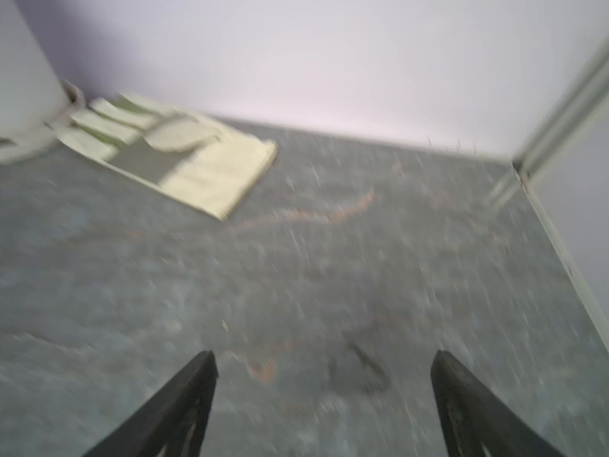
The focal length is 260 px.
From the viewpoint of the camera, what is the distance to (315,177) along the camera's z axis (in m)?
0.329

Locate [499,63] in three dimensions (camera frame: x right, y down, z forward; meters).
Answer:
(0.255, -0.203, 0.310)

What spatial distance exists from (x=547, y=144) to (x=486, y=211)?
17.5cm

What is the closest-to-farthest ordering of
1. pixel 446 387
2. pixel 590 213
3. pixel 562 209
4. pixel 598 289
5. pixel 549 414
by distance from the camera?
pixel 446 387 < pixel 549 414 < pixel 598 289 < pixel 590 213 < pixel 562 209

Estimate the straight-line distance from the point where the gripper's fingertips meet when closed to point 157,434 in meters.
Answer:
0.050

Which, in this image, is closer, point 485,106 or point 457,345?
point 457,345

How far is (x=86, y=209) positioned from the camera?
287 mm

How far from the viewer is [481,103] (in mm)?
349

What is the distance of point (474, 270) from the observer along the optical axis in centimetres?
26.0

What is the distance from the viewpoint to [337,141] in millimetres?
377

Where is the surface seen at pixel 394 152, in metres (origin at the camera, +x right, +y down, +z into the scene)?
(0.135, -0.107, 0.369)

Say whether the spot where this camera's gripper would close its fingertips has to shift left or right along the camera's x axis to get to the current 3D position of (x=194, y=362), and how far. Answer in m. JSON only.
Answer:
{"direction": "left", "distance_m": 0.044}

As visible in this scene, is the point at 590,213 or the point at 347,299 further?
the point at 590,213

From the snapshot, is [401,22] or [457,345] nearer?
[457,345]

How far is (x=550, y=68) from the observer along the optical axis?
0.305 m

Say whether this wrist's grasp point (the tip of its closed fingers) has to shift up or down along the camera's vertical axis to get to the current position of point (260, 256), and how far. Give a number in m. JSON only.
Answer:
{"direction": "up", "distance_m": 0.021}

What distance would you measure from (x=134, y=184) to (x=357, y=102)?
312mm

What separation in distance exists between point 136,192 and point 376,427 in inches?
12.51

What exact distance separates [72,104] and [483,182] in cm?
56.8

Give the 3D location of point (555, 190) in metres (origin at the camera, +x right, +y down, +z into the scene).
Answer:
(0.363, -0.052, 0.342)

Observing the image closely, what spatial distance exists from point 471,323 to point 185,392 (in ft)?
0.792

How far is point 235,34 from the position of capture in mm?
341

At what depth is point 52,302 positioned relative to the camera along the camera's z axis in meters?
0.232

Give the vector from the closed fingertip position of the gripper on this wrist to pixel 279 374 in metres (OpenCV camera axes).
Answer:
(-0.024, 0.058, 0.108)

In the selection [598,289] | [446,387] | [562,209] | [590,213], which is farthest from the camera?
[562,209]

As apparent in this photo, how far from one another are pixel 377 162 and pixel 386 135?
0.249ft

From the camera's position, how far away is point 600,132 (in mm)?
298
